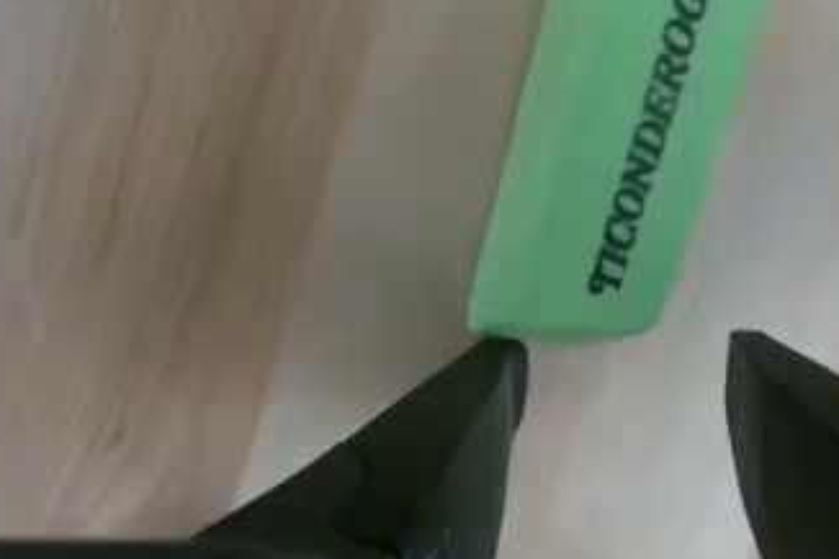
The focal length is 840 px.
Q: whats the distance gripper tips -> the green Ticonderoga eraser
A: 3.3 cm
